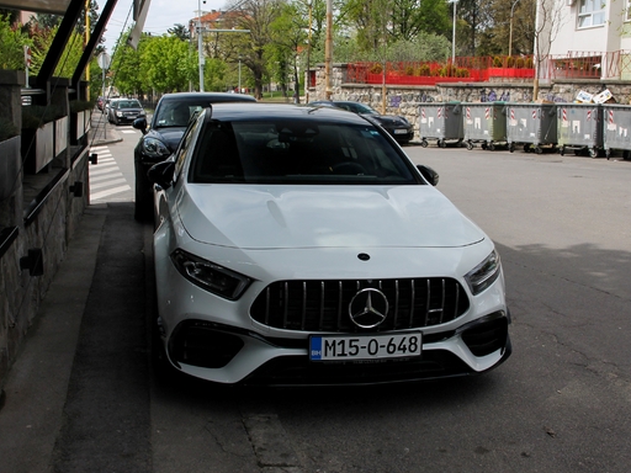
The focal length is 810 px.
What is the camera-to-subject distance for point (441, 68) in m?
39.5

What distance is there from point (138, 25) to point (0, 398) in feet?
12.6

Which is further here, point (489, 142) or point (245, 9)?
point (245, 9)

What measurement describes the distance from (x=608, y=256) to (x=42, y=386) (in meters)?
5.80

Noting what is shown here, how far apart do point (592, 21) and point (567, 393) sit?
134ft

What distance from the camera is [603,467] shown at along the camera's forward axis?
3.57m

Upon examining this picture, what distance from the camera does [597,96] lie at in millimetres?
24789

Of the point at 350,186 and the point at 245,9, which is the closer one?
the point at 350,186

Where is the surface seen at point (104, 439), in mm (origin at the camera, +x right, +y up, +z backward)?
(-990, -950, -3846)

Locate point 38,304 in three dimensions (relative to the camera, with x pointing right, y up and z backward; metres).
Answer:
(-2.01, -0.50, -5.97)

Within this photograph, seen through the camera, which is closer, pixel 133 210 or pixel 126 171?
pixel 133 210

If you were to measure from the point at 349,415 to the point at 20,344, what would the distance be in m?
2.23

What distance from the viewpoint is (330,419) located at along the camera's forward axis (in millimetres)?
4089

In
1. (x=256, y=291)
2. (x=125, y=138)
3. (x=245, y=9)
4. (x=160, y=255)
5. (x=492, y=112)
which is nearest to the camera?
(x=256, y=291)

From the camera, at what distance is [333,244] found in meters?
4.12

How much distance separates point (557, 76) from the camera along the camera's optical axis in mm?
34752

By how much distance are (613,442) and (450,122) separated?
24.8 m

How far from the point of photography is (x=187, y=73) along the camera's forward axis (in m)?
78.4

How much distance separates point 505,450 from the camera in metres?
3.75

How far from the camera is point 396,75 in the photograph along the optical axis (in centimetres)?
3868

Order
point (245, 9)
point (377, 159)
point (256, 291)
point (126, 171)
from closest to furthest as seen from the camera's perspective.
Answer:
point (256, 291)
point (377, 159)
point (126, 171)
point (245, 9)

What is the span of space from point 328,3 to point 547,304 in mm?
30424

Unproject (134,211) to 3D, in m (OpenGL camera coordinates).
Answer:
(-2.30, 0.32, -10.40)
